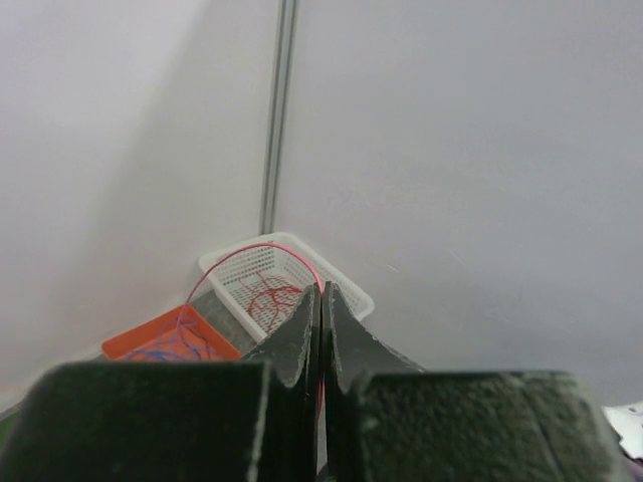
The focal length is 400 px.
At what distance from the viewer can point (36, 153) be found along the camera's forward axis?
54.7 cm

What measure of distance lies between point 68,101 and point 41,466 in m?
0.663

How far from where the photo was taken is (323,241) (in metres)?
0.976

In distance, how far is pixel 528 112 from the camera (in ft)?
2.025

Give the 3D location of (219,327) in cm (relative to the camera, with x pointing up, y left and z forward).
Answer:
(-18.9, 23.8, 87.1)

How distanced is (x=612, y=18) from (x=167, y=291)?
918 mm

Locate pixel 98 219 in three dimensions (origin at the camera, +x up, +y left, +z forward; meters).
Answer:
(0.039, 0.390, 0.668)

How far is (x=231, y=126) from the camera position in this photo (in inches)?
32.11

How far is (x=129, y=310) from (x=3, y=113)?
43.9cm

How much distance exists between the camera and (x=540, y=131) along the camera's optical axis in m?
0.616

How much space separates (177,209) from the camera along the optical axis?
0.796m

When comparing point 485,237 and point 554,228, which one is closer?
point 554,228

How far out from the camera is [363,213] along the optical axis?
87.4cm

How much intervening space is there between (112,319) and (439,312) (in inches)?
26.71

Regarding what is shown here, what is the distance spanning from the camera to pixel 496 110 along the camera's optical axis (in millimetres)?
643

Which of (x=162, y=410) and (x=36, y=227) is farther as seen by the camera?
(x=36, y=227)

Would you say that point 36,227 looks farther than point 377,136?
No
